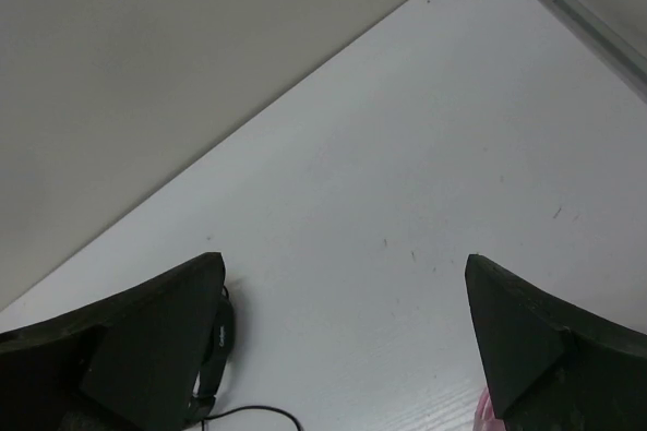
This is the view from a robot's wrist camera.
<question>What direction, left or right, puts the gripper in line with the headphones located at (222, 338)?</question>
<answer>Left, that's it.</answer>
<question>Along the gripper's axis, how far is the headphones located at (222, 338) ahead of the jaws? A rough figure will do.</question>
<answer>5 inches in the pointing direction.</answer>
